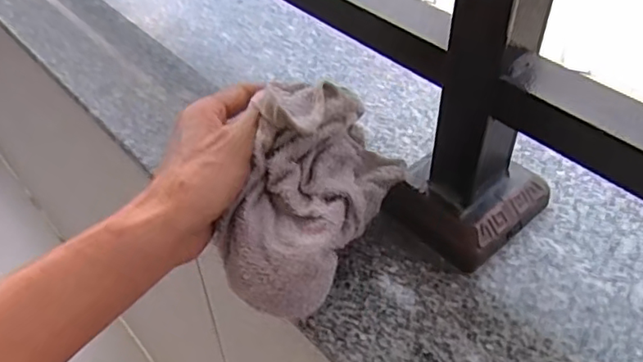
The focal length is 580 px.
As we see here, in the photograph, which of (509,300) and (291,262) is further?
(509,300)

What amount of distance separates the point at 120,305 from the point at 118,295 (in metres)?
0.011

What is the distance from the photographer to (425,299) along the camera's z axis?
1.341 feet

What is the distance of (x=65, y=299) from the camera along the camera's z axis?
326 mm

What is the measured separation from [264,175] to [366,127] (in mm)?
178

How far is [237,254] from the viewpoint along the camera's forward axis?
0.384m

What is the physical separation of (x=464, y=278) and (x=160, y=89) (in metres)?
0.350

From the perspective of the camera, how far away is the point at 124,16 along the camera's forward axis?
2.262 ft

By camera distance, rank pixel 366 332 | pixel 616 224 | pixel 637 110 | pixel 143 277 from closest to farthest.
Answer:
pixel 637 110
pixel 143 277
pixel 366 332
pixel 616 224

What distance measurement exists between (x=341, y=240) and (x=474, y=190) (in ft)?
0.355

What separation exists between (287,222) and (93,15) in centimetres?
46.3

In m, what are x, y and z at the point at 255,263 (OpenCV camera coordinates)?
(-0.042, 0.052, 0.372)

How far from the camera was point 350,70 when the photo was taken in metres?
0.599

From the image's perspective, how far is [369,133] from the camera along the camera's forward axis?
0.531 meters

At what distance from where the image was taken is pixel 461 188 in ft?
1.373

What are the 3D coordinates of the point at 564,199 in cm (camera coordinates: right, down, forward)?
(19.4, 1.5, 46.6)

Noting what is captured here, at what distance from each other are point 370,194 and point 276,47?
0.290 meters

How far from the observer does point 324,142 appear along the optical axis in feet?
1.295

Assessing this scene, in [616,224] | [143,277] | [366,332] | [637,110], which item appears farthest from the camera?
[616,224]

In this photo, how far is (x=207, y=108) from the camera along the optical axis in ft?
1.346

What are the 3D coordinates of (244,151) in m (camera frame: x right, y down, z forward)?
(-0.050, -0.019, 0.378)

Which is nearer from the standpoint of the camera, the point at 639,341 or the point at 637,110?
the point at 637,110

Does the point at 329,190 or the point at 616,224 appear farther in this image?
the point at 616,224
